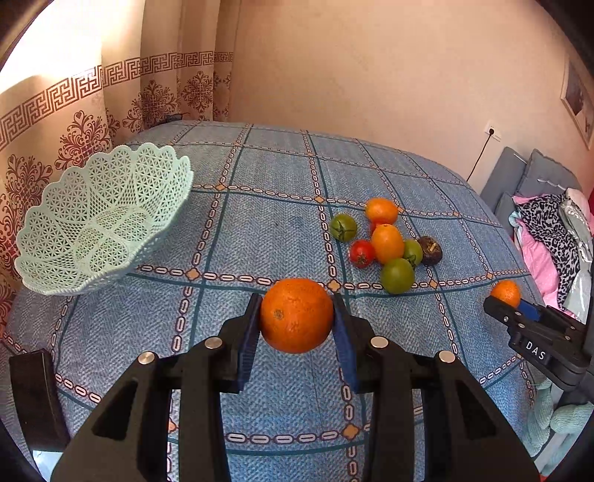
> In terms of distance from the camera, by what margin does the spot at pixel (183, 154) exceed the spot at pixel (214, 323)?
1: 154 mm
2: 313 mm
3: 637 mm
1
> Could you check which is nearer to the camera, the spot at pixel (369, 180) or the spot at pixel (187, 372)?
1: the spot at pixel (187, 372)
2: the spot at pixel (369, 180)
1
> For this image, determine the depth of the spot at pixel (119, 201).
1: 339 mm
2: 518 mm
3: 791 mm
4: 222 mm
4
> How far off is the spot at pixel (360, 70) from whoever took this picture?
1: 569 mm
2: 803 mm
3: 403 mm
2
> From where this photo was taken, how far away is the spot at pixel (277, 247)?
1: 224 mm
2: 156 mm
1
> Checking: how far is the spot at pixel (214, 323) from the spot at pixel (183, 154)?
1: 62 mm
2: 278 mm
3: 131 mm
2
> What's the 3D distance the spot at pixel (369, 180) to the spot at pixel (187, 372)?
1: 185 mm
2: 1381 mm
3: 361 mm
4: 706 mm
3
